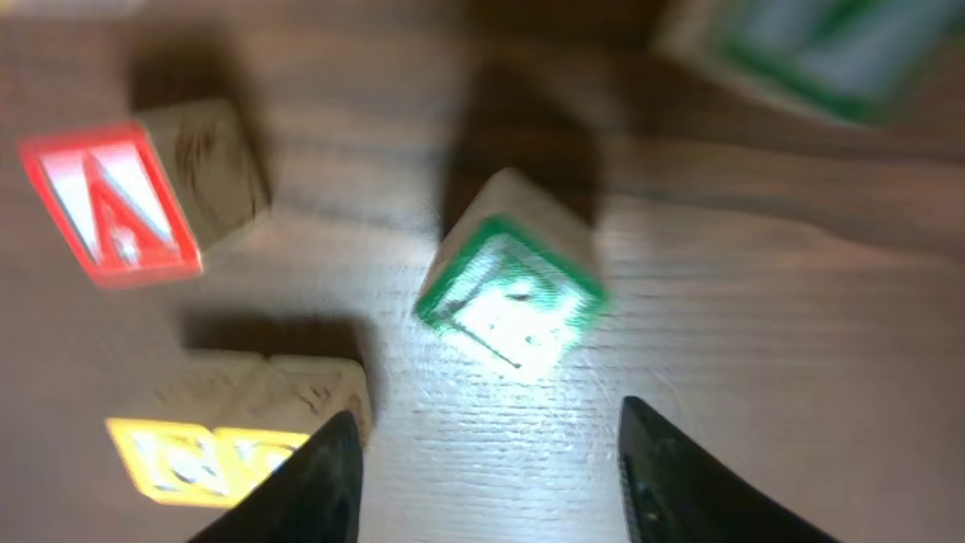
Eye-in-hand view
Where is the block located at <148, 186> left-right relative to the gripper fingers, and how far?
About 6.4 centimeters left.
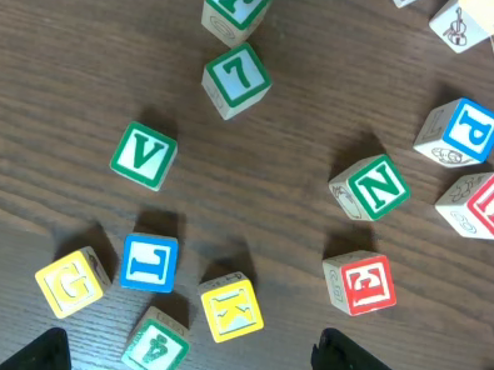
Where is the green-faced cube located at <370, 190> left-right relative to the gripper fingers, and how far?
About 10.7 centimeters right.
